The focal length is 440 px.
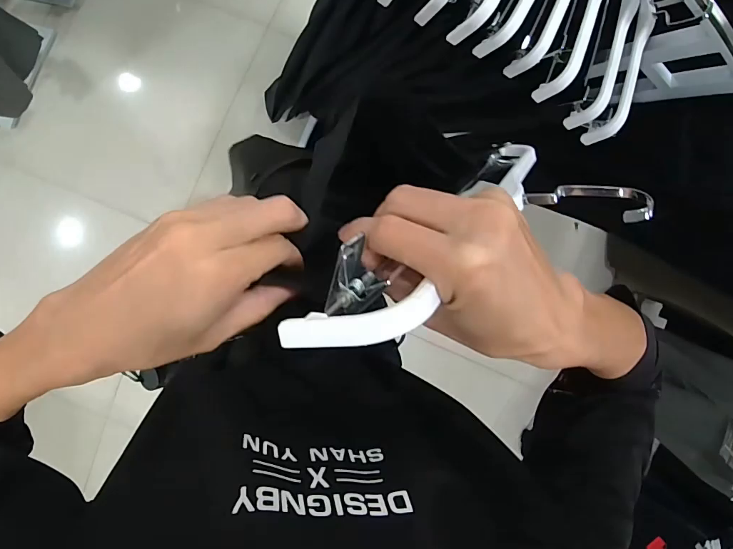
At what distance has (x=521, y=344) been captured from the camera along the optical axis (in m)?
0.213

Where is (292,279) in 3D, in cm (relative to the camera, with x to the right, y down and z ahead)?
(-4.5, 0.3, 26.7)

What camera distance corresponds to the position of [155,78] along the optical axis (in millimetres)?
1270

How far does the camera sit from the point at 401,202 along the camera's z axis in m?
0.219

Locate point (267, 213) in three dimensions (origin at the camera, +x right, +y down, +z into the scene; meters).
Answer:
(-0.048, -0.030, 0.210)

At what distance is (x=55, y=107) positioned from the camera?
117.0cm

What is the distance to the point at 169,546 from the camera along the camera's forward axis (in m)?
0.203

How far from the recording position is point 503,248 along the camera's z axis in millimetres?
186

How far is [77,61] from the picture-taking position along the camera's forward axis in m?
1.163

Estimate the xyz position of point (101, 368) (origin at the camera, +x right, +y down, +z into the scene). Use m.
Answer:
(-0.136, 0.050, 0.195)

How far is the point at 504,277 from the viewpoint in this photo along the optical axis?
0.620ft

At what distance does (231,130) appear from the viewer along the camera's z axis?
1.339 metres

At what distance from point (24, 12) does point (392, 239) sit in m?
1.796
